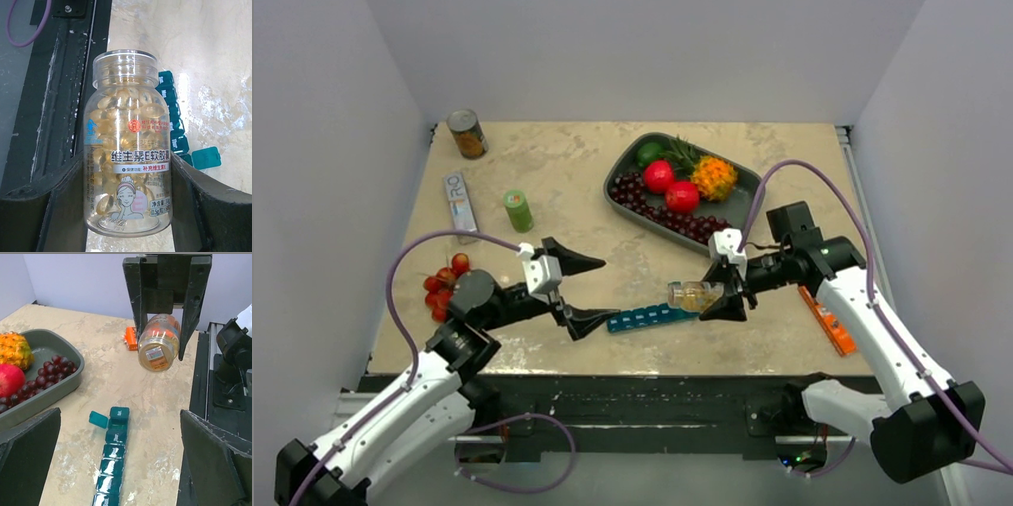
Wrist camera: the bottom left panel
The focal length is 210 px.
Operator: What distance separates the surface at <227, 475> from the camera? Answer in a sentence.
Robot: The z-distance from the camera to the surface at <227, 475> is 7.6 centimeters.
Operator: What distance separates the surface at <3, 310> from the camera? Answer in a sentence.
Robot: The z-distance from the camera to the surface at <3, 310> is 76.4 centimeters.
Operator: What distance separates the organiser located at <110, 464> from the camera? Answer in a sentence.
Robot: The z-distance from the camera to the organiser located at <110, 464> is 34.9 centimeters.
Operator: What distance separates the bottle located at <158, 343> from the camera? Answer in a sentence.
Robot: The z-distance from the camera to the bottle located at <158, 343> is 22.0 centimeters.
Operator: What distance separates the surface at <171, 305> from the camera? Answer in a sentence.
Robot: The z-distance from the camera to the surface at <171, 305> is 29.6 centimeters.
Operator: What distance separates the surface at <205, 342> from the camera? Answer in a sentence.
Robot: The z-distance from the camera to the surface at <205, 342> is 65.8 centimeters.
